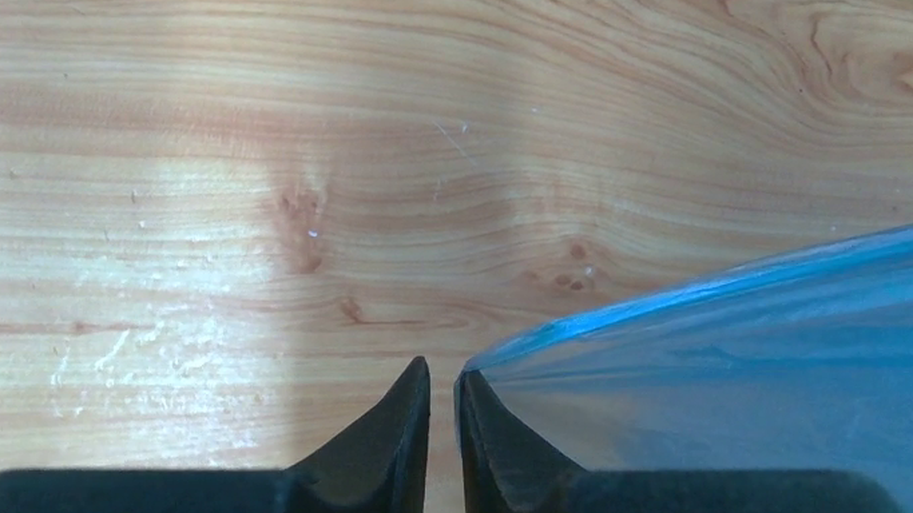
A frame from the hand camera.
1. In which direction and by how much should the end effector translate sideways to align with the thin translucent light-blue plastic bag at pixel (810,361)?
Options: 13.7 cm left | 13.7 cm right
13.7 cm right
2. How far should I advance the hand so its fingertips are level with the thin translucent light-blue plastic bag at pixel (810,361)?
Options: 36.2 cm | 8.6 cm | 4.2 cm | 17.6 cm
4.2 cm
